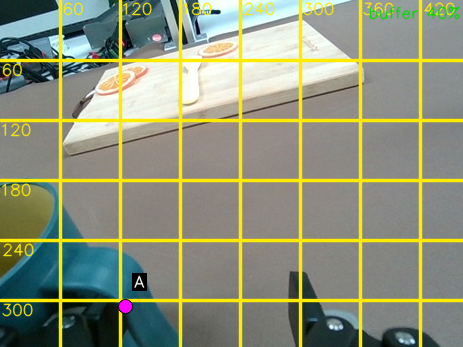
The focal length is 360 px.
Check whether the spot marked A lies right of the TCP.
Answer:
no
